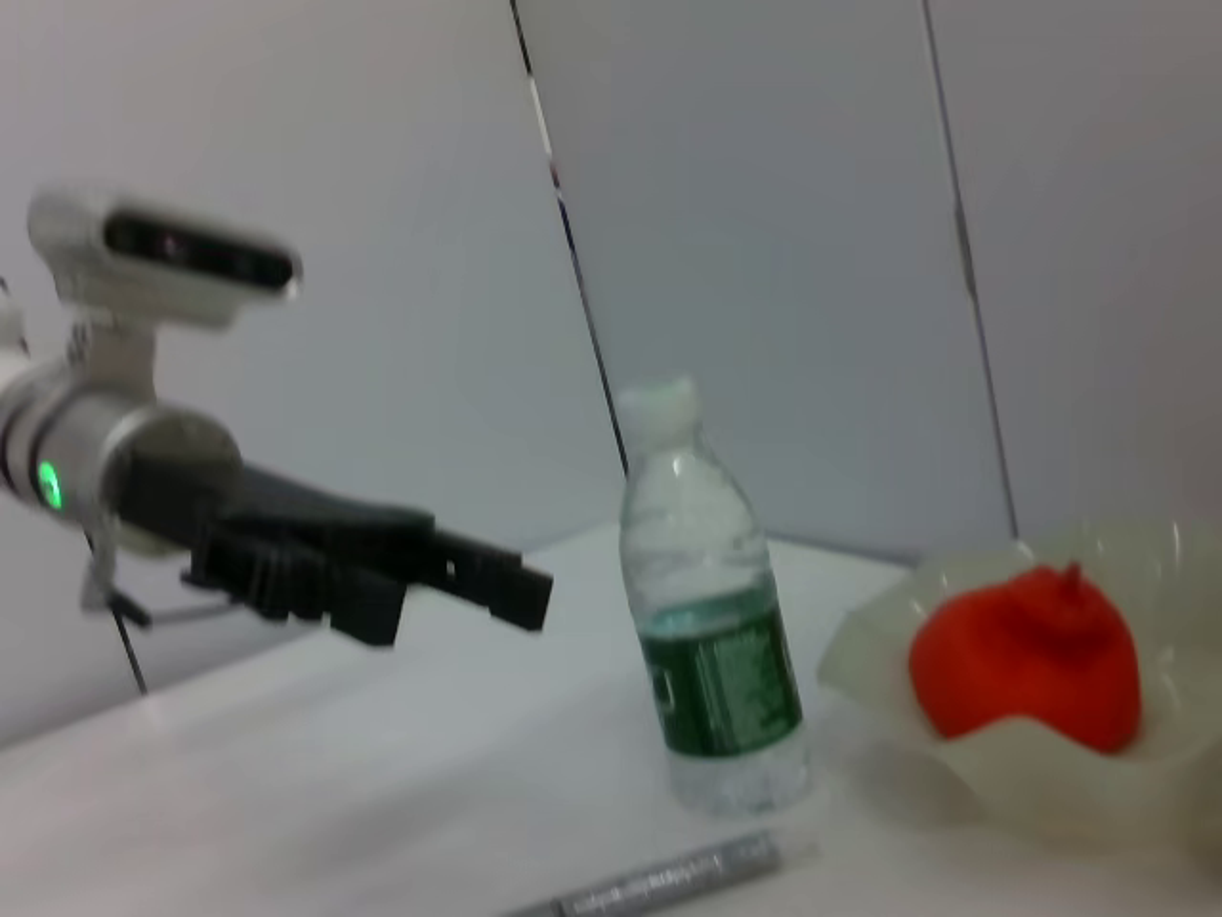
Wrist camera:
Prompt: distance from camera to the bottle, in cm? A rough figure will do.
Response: about 44 cm

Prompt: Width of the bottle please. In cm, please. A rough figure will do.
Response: about 6 cm

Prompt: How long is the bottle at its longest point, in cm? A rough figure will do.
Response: about 17 cm

